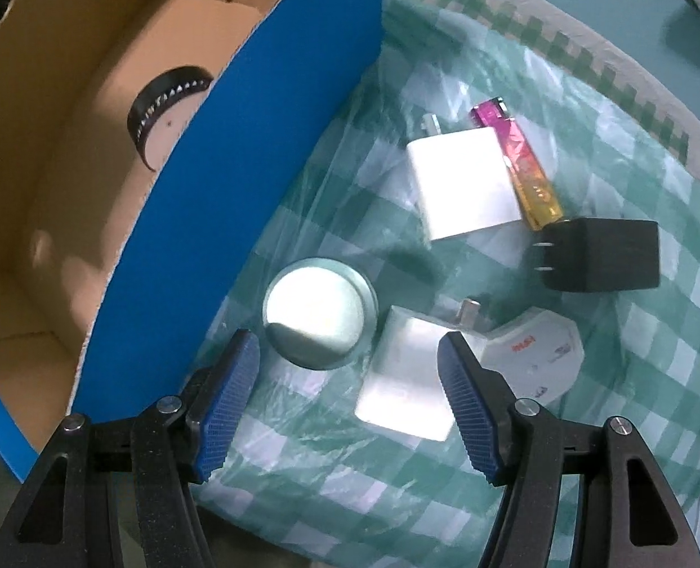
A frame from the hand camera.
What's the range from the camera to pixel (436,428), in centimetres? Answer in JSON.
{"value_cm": 15.8}

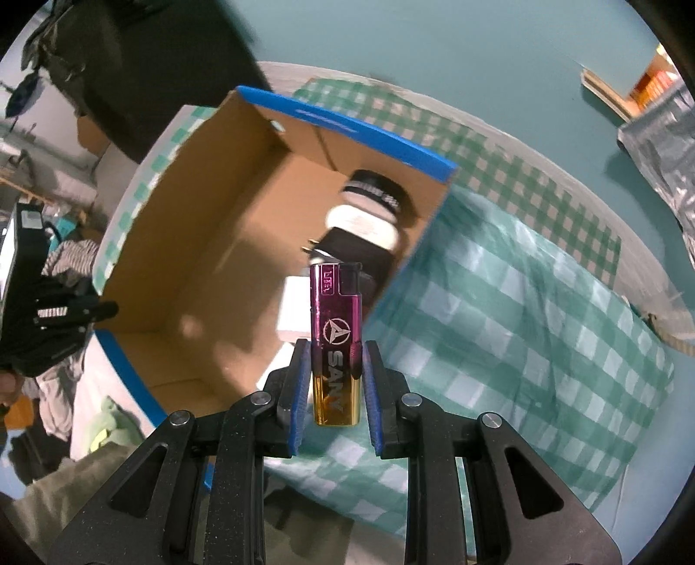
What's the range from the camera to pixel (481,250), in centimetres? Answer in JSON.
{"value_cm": 24.2}

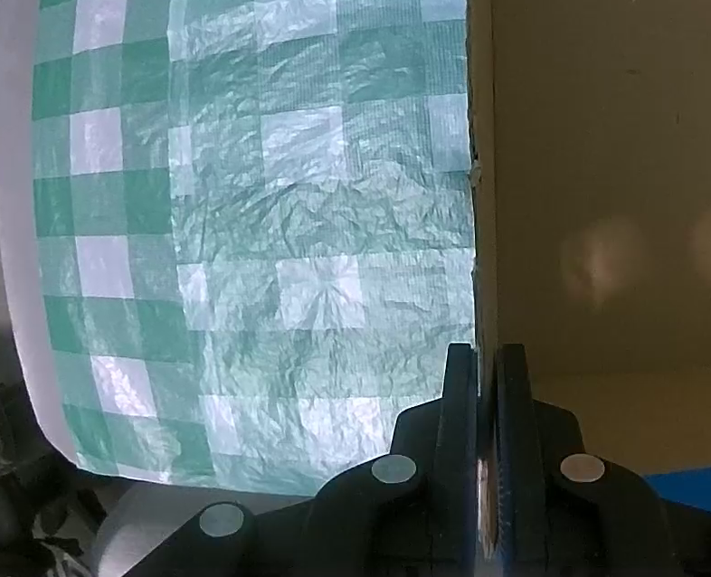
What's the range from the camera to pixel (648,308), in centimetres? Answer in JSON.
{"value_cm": 19.3}

